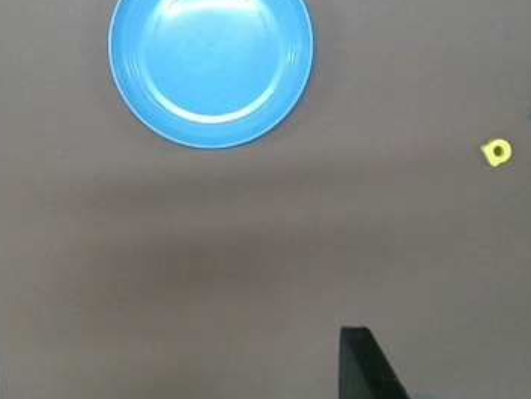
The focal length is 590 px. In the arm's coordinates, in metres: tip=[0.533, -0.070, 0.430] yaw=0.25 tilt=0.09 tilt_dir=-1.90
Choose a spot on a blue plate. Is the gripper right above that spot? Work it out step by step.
Blue plate: pixel (212, 44)
Spot straight below the gripper: (218, 110)
Gap right in the image ~ -0.004 m
Gap up in the image ~ 0.065 m
Image right, in the arm's axes = (cos(yaw), sin(yaw)) = (cos(0.25), sin(0.25)) = (0.969, 0.247)
Image up, in the arm's axes = (-sin(yaw), cos(yaw)) = (-0.247, 0.969)
Move = gap right * image right + gap up * image up = -0.004 * (0.969, 0.247) + 0.065 * (-0.247, 0.969) = (-0.020, 0.062) m
Goal = tip + move = (0.533, -0.070) + (-0.020, 0.062) = (0.513, -0.008) m
Length of the move = sqrt((-0.020)**2 + 0.062**2) = 0.065 m
Lined up (within 0.02 m)? 0.065 >= 0.02, so no
